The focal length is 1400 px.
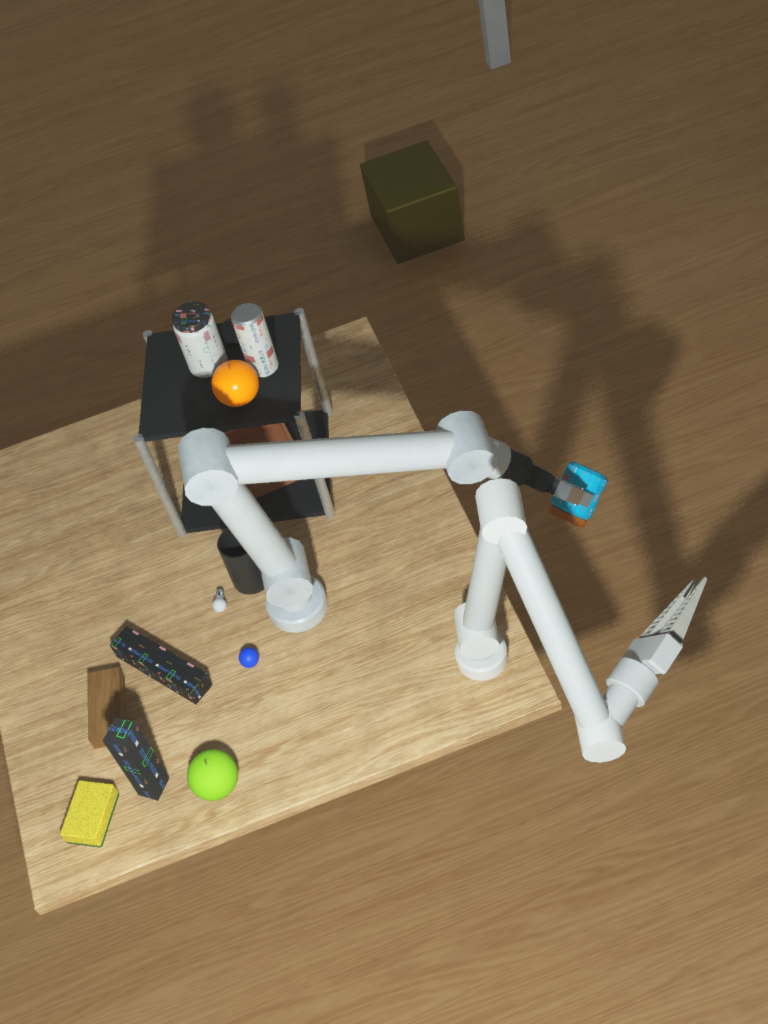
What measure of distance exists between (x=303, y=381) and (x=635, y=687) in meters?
1.016

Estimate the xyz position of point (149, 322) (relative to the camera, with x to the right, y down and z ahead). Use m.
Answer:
(-0.690, -0.558, 4.125)

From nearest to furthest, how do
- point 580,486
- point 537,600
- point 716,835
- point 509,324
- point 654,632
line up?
point 537,600
point 654,632
point 580,486
point 716,835
point 509,324

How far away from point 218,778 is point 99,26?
376.0 centimetres

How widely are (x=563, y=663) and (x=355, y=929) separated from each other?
111.8cm

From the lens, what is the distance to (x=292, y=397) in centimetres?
237.4

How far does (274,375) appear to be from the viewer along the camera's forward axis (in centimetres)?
241.3

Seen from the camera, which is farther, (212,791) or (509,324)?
(509,324)

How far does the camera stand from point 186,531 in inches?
101.74

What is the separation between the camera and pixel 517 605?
3.319m

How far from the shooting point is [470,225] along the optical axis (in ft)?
13.642

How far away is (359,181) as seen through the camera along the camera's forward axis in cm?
436.4

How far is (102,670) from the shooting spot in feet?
7.847

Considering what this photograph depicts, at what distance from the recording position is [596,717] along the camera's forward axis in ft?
6.762

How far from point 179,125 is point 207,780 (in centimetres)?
306.0

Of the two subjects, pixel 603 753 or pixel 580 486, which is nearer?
pixel 603 753

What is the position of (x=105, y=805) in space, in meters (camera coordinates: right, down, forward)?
(-0.443, 0.467, 2.231)
